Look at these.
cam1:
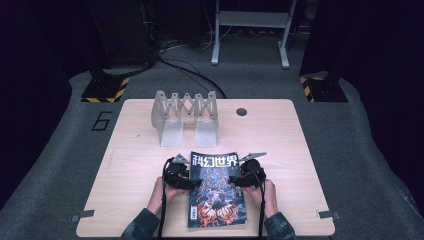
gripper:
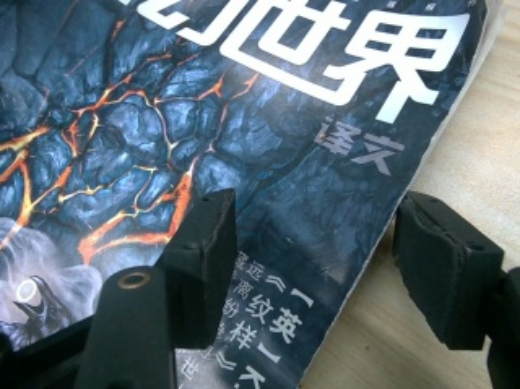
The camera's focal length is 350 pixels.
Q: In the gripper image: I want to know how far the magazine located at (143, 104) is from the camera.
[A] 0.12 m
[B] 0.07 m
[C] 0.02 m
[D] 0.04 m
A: [A]
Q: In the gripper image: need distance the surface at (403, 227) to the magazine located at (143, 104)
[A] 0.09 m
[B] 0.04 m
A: [A]
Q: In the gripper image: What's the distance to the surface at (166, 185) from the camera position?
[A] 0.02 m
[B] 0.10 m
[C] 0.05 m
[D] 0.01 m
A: [B]
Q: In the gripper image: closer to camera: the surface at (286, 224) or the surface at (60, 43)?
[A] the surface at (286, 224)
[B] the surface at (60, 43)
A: [A]
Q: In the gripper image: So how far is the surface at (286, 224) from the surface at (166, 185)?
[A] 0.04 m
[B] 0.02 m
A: [A]
